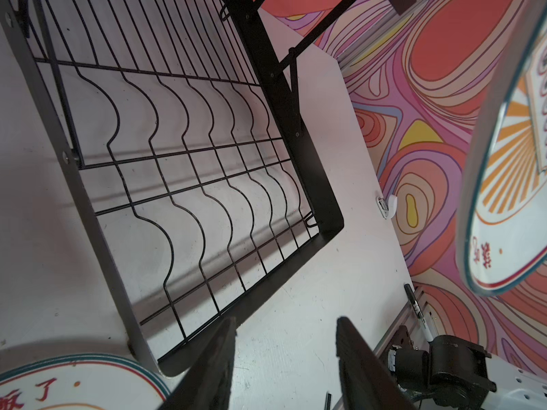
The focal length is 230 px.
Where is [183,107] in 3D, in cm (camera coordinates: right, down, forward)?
(-10.1, -10.4, 26.6)

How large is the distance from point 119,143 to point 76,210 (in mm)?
64

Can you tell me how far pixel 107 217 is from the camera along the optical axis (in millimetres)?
208

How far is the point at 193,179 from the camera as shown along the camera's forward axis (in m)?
0.255

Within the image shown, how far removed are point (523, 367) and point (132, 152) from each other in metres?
0.899

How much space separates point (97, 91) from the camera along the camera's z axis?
218mm

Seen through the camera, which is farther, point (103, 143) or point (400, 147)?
point (400, 147)

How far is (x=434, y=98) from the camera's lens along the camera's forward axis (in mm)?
608

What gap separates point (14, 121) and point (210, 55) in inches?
8.81

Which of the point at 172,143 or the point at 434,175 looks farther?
the point at 434,175

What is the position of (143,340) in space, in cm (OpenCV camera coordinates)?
(-8.0, 7.8, 14.8)

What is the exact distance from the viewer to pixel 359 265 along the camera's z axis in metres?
0.466

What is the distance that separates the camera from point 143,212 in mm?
220

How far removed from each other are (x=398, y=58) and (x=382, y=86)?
0.079 m

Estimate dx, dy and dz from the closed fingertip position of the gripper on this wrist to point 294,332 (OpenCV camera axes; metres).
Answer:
(0.024, 0.114, 0.220)

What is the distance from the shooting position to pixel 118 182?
0.214m

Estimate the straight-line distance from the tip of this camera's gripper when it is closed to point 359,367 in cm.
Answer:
3.5

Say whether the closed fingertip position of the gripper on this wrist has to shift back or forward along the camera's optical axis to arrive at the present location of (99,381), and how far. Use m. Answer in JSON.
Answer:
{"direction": "forward", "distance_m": 0.081}

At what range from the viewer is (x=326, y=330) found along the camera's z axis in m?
0.355

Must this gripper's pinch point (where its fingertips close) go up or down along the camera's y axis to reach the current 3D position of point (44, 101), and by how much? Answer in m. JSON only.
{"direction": "up", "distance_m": 0.114}

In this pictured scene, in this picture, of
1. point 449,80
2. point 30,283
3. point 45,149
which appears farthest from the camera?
point 449,80

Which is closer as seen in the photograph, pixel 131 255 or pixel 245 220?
pixel 131 255

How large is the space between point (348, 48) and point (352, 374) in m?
0.884

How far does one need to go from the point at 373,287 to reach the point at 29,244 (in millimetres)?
513

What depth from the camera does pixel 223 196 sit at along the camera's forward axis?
277 mm

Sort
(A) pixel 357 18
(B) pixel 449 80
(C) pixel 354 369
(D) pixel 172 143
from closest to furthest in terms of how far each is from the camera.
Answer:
(C) pixel 354 369
(D) pixel 172 143
(B) pixel 449 80
(A) pixel 357 18

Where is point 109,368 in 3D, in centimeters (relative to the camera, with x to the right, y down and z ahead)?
(-12.1, 11.3, 17.9)
